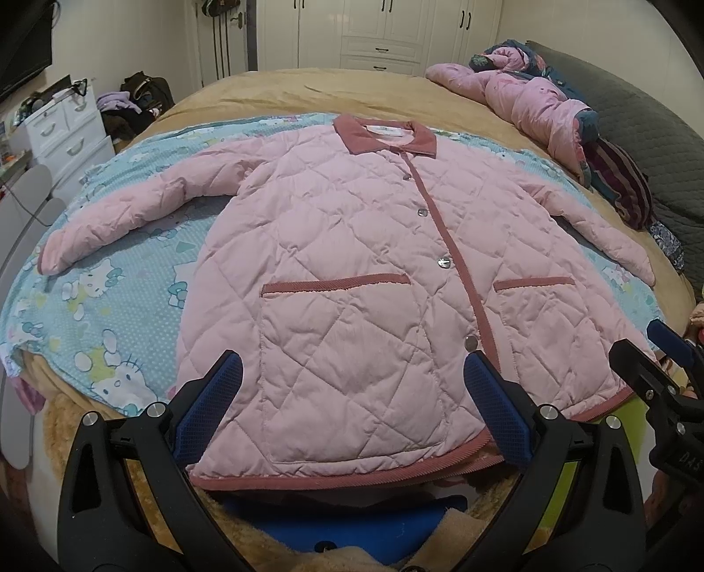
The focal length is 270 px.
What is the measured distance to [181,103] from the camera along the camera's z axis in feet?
2.701

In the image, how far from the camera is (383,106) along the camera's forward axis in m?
0.745

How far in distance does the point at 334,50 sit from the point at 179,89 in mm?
1799

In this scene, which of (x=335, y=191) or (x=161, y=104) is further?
(x=161, y=104)

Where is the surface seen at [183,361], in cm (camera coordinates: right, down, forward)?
(-15.2, 7.3, 20.3)

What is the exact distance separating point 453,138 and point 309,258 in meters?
0.589

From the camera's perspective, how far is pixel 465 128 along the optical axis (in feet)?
2.346

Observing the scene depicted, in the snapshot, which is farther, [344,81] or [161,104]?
[161,104]

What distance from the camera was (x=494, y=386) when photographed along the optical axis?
0.081 meters

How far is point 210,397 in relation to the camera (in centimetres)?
7.7

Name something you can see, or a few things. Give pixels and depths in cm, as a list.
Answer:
- blue cartoon-print sheet (119, 282): 26.6 cm
- pink quilted jacket (352, 273): 26.7 cm

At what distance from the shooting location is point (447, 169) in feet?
1.515

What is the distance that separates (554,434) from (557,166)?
3.370 ft

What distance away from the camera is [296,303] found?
0.241 metres

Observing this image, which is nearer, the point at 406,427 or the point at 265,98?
the point at 406,427

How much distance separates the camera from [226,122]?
59.9 centimetres

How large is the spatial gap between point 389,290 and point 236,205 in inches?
8.91

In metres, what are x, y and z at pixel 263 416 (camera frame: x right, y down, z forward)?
(-0.073, 0.113, 0.195)
